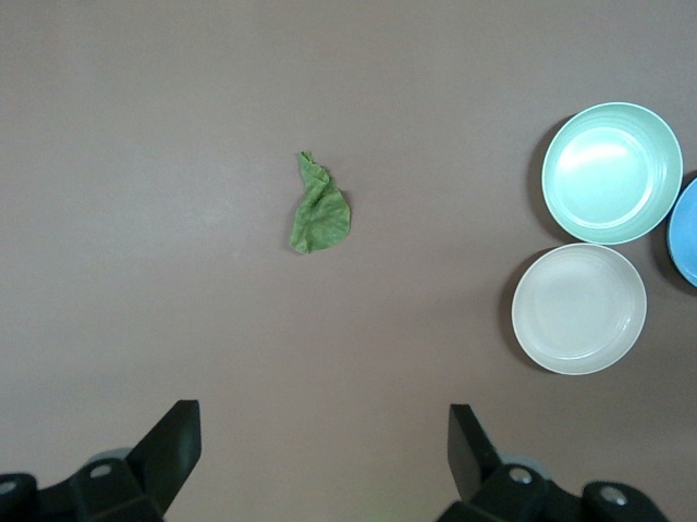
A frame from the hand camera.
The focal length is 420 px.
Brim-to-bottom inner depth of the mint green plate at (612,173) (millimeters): 16 mm
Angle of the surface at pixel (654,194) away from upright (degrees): 65 deg
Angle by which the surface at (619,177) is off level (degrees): 1 deg
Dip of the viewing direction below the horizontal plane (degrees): 84 deg
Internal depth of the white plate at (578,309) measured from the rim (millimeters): 14 mm
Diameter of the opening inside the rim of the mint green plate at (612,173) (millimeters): 183 mm
